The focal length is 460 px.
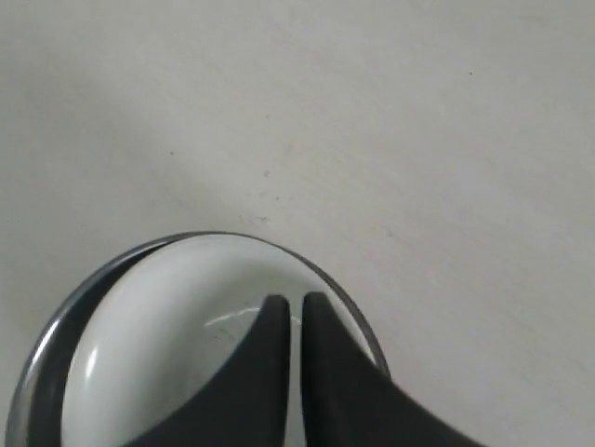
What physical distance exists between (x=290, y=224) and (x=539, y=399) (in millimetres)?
145

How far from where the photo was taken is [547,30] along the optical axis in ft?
0.88

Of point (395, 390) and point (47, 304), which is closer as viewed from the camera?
point (395, 390)

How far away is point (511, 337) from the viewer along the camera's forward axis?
21.8cm

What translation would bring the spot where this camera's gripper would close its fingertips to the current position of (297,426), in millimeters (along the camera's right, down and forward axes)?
(1, 70, 93)

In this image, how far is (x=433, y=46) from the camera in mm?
279

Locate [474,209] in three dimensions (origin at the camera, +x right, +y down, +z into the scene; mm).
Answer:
(93, 3, 241)

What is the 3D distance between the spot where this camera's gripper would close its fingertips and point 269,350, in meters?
0.03

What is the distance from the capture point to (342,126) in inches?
10.73

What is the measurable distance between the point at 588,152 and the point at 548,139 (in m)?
0.02

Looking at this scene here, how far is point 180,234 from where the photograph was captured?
0.27m

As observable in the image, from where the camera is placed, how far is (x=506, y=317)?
0.726 feet

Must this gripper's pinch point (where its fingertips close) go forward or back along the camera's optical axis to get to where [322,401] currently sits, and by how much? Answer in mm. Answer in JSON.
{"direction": "back", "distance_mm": 49}

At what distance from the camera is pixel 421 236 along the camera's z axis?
0.24m

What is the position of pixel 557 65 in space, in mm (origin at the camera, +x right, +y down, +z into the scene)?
(146, -77, 259)

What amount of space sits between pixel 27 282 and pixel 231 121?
0.517 feet

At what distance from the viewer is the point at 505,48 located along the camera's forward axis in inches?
10.59

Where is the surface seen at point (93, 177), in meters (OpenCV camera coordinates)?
(-0.130, -0.017, 0.296)

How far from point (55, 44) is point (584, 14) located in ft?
1.16

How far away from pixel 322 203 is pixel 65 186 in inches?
6.63

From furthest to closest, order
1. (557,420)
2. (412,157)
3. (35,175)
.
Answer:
(35,175), (412,157), (557,420)

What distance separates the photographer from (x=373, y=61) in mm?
284

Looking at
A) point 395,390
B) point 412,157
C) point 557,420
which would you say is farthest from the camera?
point 412,157

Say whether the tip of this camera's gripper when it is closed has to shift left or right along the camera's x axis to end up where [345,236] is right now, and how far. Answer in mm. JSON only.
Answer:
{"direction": "right", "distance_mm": 27}

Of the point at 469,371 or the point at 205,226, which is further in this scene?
the point at 205,226

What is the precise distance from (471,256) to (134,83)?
242 mm
